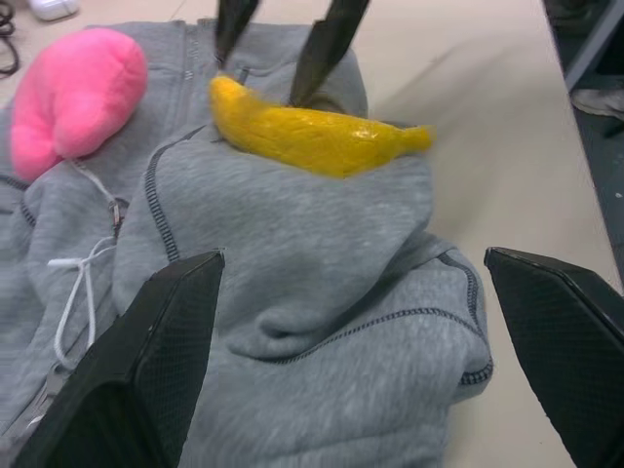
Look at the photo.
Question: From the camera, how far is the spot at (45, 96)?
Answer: 9.0 inches

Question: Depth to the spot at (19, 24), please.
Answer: 15.8 inches

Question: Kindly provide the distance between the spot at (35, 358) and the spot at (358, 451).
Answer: 5.5 inches

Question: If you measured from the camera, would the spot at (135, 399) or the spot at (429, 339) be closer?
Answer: the spot at (135, 399)

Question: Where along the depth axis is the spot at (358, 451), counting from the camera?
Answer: 4.6 inches

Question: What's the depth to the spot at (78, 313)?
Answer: 6.7 inches

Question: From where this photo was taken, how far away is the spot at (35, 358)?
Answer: 6.4 inches

